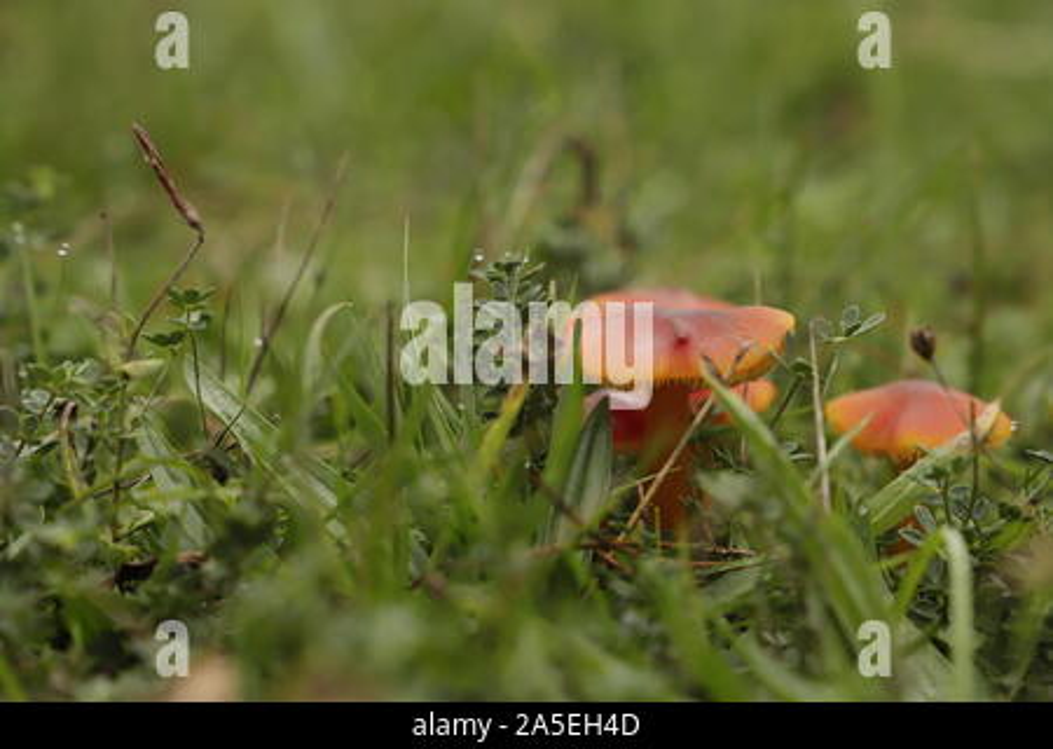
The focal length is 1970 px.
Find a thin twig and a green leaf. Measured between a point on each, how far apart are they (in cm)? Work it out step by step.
Thin twig: at (183, 214), depth ≈ 36.7 cm
Green leaf: at (270, 448), depth ≈ 36.0 cm
Gap in the image plane ≈ 4.7 cm
Depth gap = 36.7 - 36.0 = 0.7 cm
Straight-line distance = sqrt(gap in the image plane^2 + depth gap^2) = sqrt(4.7^2 + 0.7^2) = 4.8 cm
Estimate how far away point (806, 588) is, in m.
0.322
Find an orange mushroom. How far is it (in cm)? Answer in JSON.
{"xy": [682, 373], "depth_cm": 37.1}
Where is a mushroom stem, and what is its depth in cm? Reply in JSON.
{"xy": [665, 448], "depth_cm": 38.5}
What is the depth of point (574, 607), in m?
0.329
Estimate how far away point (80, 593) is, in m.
0.323
